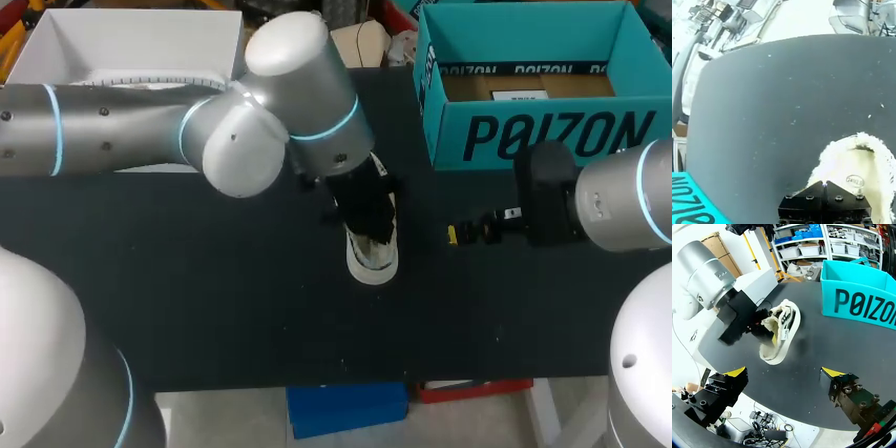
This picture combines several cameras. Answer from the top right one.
(1) Which one is deeper in the image, the shoe at (866, 161) or point (733, 123)? Answer in a sentence.
Solution: Of point (733, 123) and the shoe at (866, 161), the one with the larger depth is point (733, 123).
(2) distance the table at (805, 90) and point (780, 98)
Answer in a sentence.
Solution: From the table at (805, 90) to point (780, 98) it is 3.8 cm.
(3) checking depth order, point (773, 61) or the table at (805, 90) nearer the camera? Answer in a sentence.
Solution: In the depth comparison of point (773, 61) and the table at (805, 90), the closer one is the table at (805, 90).
(4) From the camera, how far is point (750, 43)? Answer in a sentence.
Solution: Judging by eye, point (750, 43) is 158.1 cm from the camera.
(5) Guess how far point (780, 36) is from the lens. Answer in a sentence.
Solution: The camera sees point (780, 36) at a depth of 139.1 cm.
(6) Tell me the distance from the viewpoint to point (706, 162). Answer in a sentence.
Solution: From the lens, point (706, 162) is about 32.5 cm away.
(7) Please compute the straight-line distance between point (780, 36) and the shoe at (866, 161). Answer in a sentence.
Solution: As the crow flies, point (780, 36) to the shoe at (866, 161) is 153.1 cm.
(8) What's the distance between point (733, 123) and point (706, 162)? Answer in a sentence.
Solution: From point (733, 123) to point (706, 162) it is 16.1 cm.
